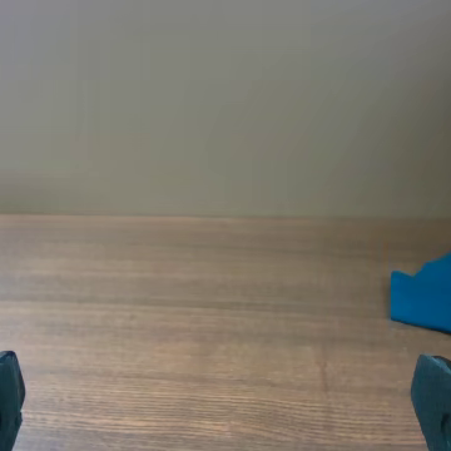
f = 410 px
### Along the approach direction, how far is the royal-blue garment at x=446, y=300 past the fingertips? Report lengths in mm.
It's 278 millimeters.

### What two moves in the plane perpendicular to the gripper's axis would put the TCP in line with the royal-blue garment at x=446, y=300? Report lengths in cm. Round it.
The gripper should go 23 centimeters to the right and 17 centimeters down.

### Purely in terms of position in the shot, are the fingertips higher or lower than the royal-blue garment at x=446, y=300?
The fingertips are lower in the shot.

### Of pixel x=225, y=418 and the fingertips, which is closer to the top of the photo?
The fingertips are closer to the top edge than pixel x=225, y=418.

